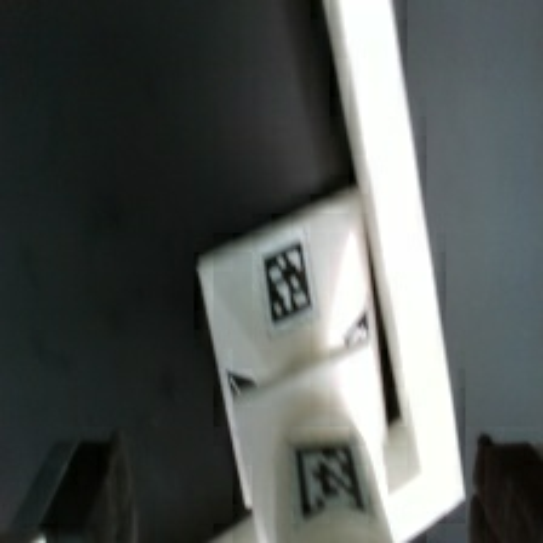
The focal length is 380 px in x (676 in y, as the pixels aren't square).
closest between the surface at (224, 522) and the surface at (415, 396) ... the surface at (415, 396)
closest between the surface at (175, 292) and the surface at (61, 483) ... the surface at (61, 483)
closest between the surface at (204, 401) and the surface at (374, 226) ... the surface at (374, 226)
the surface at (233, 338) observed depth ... 19.5 centimeters
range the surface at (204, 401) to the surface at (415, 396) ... 11.4 centimeters
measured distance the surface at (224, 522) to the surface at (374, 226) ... 13.8 centimeters
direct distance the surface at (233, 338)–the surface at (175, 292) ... 3.6 centimeters
